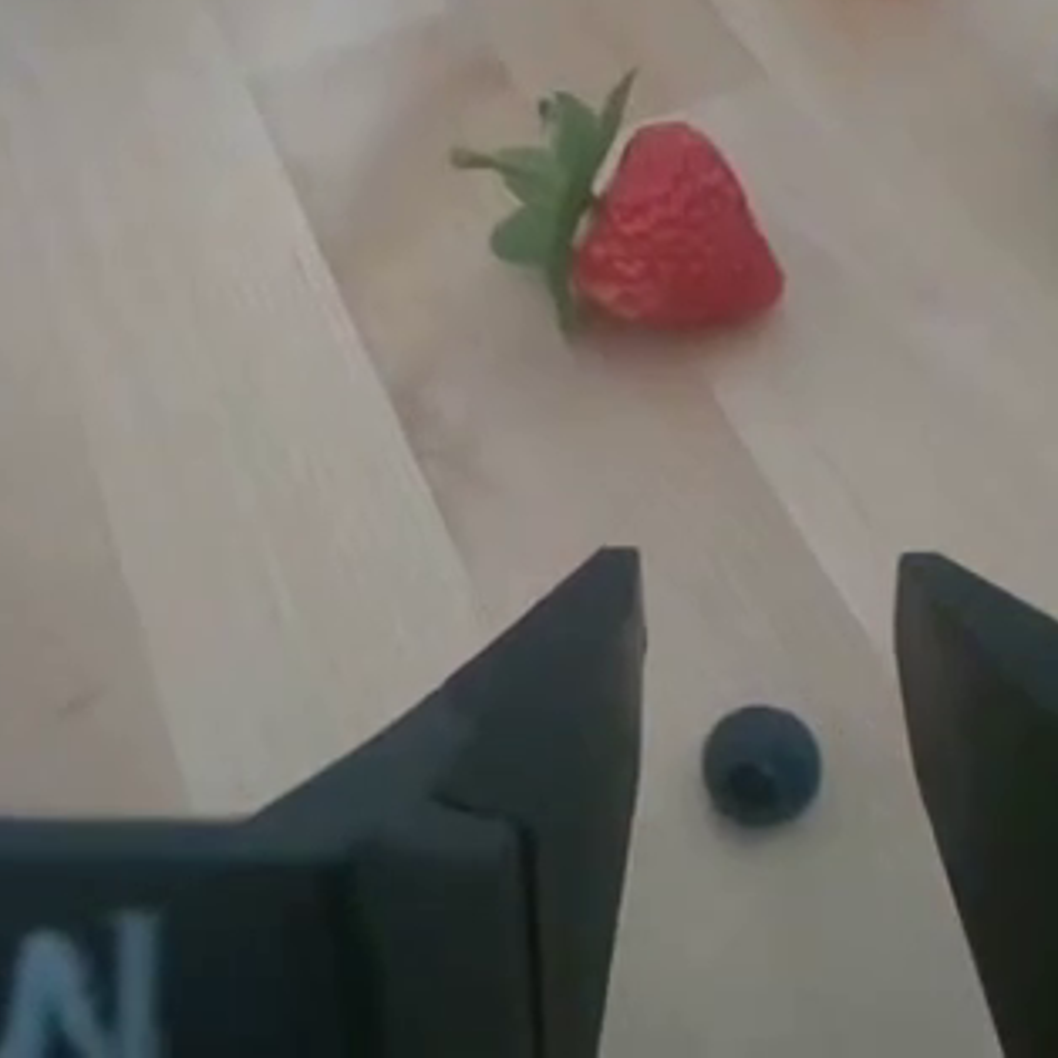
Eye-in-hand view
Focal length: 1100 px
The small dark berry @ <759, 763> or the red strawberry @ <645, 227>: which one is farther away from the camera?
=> The red strawberry.
